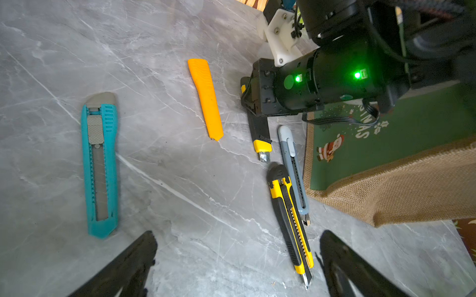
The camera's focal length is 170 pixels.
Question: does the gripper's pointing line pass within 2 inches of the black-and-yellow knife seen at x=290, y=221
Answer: No.

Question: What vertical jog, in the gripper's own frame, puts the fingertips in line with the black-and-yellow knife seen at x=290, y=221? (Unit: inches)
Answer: 4.6 inches down.

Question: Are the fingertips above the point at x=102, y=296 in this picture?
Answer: Yes.

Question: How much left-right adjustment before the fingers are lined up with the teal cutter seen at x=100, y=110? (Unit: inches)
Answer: 6.5 inches to the left.

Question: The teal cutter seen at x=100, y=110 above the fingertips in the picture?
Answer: Yes.

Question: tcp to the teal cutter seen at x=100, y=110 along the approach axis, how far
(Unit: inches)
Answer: 5.3 inches.

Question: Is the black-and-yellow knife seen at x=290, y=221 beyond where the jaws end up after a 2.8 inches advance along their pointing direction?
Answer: Yes.

